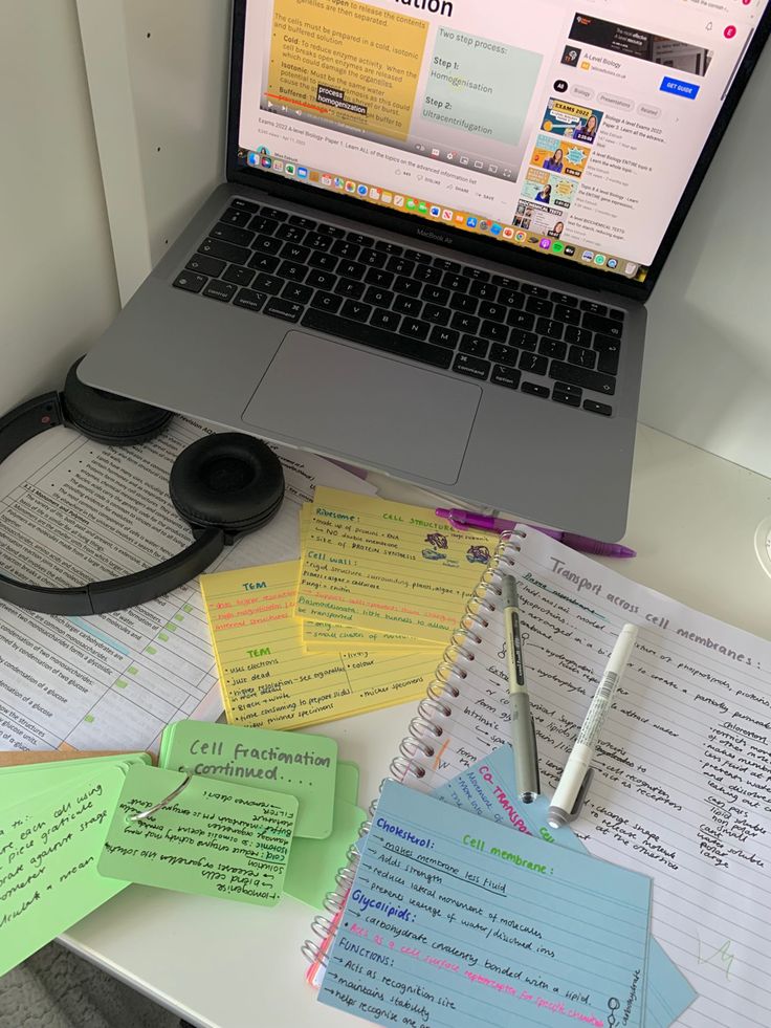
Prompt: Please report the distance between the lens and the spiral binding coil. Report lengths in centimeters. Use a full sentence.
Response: From the viewpoint of this photo, the spiral binding coil is 64.8 centimetres away.

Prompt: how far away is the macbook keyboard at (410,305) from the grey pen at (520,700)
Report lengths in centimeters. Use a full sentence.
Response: The straight-line distance between the grey pen at (520,700) and the macbook keyboard at (410,305) is 26.6 centimetres.

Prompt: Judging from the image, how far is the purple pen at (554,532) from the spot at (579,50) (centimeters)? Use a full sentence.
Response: The direct distance between the purple pen at (554,532) and the spot at (579,50) works out to 28.1 centimetres.

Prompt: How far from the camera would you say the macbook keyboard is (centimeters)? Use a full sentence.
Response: The depth of the macbook keyboard is 77.2 centimetres.

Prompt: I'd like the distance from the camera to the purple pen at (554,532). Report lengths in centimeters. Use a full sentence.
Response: The distance between the lens and the purple pen at (554,532) is 74.7 centimetres.

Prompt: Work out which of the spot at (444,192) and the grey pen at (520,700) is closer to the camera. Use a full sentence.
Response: Between the spot at (444,192) and the grey pen at (520,700), the one closer to the camera is the grey pen at (520,700).

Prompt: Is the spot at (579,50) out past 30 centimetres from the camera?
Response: Yes

